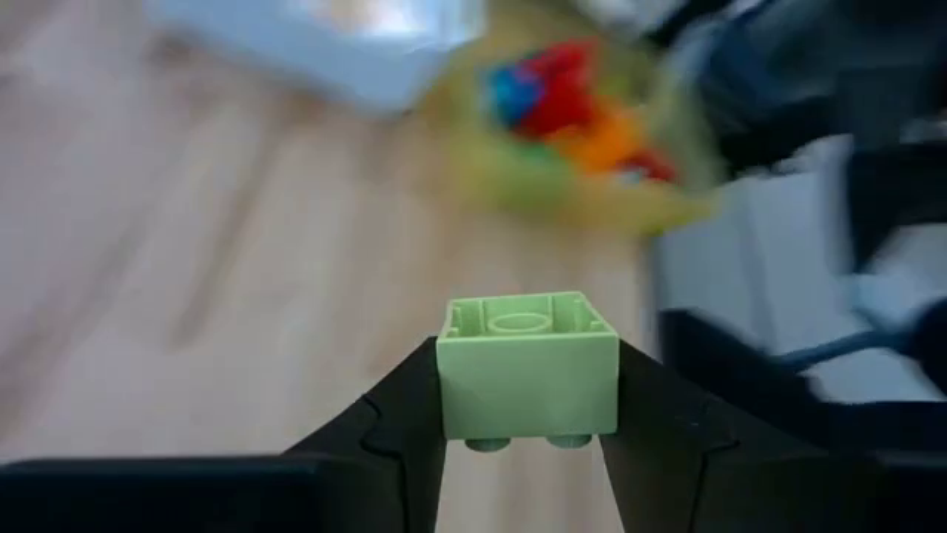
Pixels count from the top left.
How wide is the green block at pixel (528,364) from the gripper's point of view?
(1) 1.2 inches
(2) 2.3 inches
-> 1
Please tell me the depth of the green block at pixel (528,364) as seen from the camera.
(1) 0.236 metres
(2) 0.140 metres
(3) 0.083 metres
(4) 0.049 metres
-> 3
